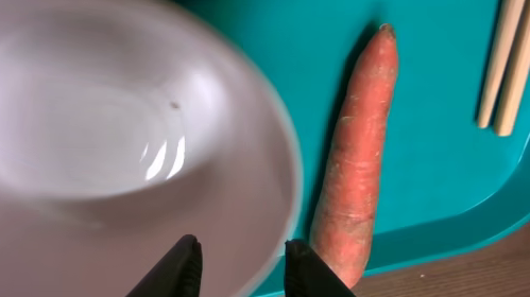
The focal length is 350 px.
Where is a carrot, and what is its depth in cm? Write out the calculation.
Location: (341, 236)
Endpoints: (332, 150), (380, 157)
Span in the image = sqrt((380 - 332)**2 + (157 - 150)**2) = 49 px
Physical span ~ 1.9 cm
Depth = focal length * physical span / span in the image = 350 * 1.9 / 49 = 13.6 cm
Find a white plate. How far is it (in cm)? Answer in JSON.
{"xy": [100, 144], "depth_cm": 13.0}
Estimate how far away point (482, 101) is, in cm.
15.0
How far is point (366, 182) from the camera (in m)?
0.139
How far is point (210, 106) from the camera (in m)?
0.131
